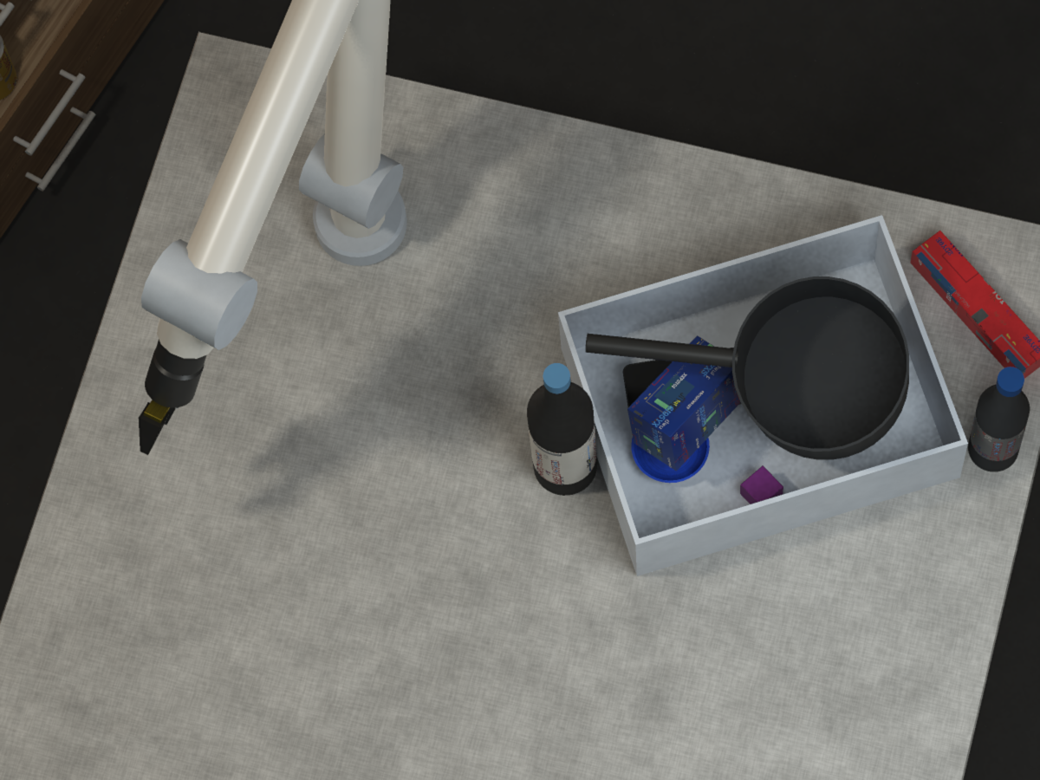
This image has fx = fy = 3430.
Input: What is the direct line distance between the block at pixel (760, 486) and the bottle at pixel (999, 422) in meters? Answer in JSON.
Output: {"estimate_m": 0.30}
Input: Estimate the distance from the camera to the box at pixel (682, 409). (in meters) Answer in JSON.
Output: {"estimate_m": 3.94}
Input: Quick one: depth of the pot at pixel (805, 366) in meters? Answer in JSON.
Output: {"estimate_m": 3.99}
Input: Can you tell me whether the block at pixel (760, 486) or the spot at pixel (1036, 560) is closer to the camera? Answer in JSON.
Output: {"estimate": "block at pixel (760, 486)"}
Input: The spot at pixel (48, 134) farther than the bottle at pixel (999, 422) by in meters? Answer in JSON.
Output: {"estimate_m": 1.11}
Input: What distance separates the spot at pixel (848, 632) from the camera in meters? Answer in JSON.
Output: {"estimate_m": 3.99}
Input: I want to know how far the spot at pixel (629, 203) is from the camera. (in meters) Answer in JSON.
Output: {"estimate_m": 4.19}
